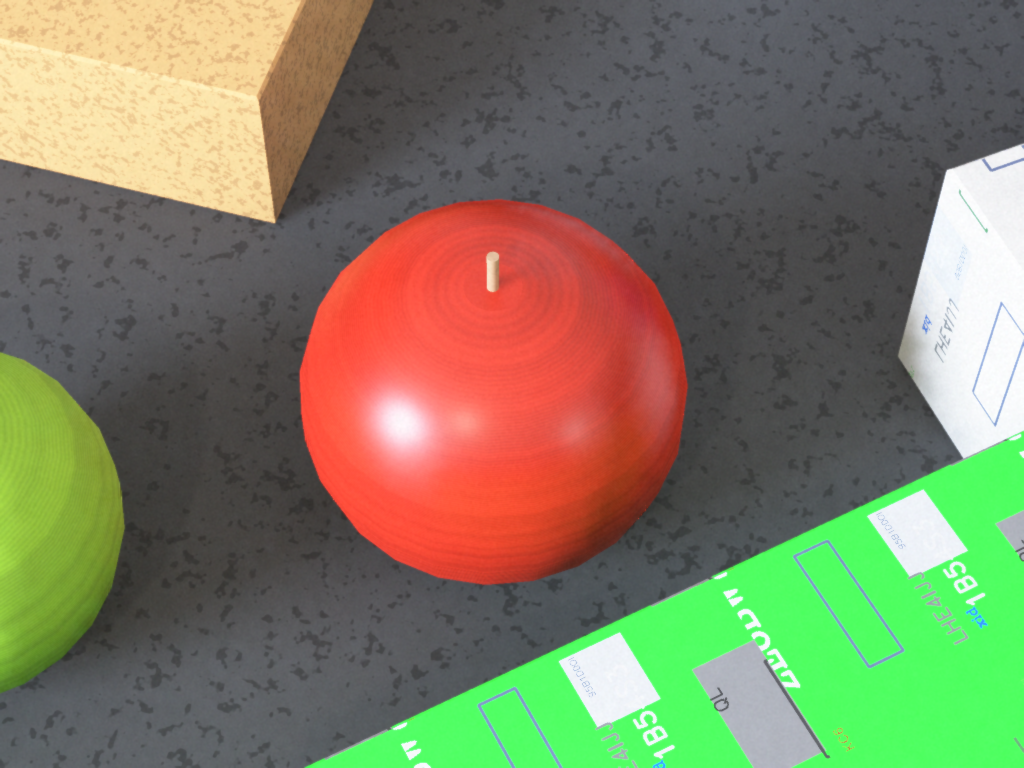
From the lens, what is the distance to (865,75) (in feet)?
1.926

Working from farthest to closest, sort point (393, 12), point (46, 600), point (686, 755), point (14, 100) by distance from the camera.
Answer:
1. point (393, 12)
2. point (14, 100)
3. point (46, 600)
4. point (686, 755)

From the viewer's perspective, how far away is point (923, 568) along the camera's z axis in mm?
428

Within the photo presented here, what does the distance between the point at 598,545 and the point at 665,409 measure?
0.108 ft

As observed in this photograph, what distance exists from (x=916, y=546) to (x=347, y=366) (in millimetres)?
121

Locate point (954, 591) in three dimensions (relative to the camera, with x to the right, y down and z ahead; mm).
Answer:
(85, 40, 426)

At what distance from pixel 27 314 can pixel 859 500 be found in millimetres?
207

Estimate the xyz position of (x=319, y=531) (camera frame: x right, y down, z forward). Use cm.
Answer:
(-4.4, 3.4, 50.8)

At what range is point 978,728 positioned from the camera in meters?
0.410

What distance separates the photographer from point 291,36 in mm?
532

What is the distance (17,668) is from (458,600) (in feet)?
0.332

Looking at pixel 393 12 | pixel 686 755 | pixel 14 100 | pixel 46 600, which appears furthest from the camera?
pixel 393 12

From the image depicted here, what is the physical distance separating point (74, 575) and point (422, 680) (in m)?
0.083

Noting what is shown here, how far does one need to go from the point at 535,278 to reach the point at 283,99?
0.115 meters

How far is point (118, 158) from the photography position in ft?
1.817

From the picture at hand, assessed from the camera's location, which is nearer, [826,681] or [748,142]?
[826,681]

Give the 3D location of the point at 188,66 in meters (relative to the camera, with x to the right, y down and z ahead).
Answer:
(-0.077, -0.075, 0.524)

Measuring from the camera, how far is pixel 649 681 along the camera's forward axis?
415 millimetres

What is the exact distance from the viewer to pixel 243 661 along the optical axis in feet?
1.607

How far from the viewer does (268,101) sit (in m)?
0.527

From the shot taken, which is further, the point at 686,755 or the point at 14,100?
the point at 14,100

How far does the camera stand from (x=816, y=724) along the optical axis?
410 millimetres

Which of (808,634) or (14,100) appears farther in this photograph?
(14,100)
